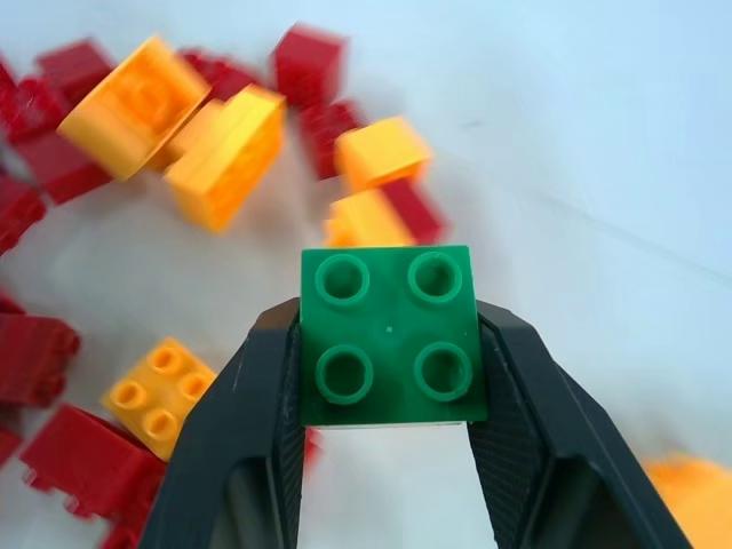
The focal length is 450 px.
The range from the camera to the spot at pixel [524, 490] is 0.063 m.
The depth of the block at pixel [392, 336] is 0.083 m.
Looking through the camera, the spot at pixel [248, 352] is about 0.072 m away.
